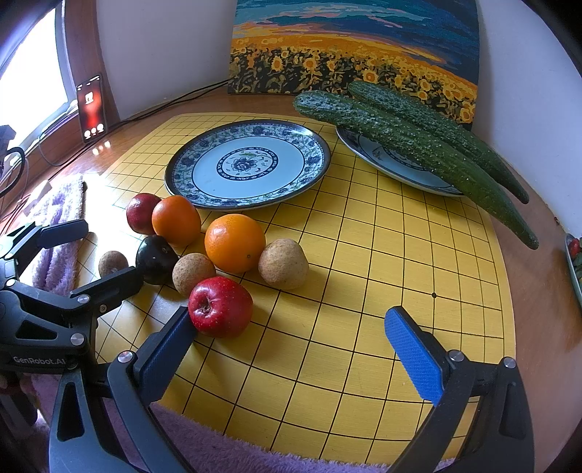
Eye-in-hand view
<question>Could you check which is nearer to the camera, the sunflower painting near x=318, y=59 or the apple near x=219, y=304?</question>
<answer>The apple.</answer>
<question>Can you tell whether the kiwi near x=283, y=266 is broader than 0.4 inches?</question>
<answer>Yes.</answer>
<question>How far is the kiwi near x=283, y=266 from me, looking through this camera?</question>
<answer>11 centimeters.</answer>
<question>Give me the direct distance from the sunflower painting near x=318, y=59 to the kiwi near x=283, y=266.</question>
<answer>40 centimeters.</answer>
